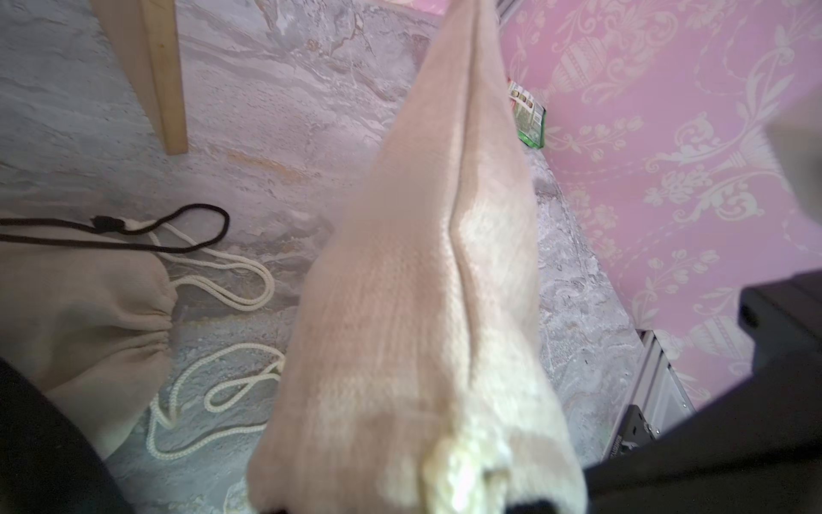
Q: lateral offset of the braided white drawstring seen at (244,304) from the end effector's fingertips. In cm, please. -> 12.7cm left
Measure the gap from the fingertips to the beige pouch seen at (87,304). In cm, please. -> 16.0cm
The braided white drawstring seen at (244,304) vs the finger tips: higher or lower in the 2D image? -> higher
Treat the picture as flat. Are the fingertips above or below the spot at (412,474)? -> above
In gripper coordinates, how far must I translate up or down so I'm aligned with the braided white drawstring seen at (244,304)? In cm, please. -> 4.7cm down
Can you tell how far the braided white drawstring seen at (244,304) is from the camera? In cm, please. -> 22.5cm
